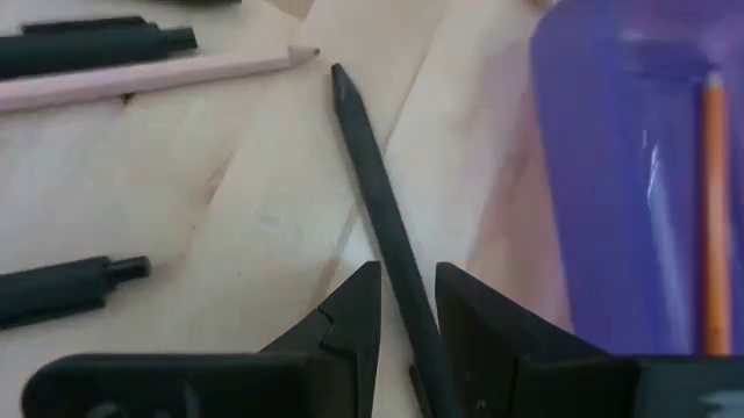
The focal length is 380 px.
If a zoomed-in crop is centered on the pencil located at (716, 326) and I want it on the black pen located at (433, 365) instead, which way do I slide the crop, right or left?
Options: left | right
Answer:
left
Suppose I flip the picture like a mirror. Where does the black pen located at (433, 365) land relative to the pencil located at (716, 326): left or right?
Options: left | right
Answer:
right
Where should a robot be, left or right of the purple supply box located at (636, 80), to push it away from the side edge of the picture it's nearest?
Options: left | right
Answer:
right
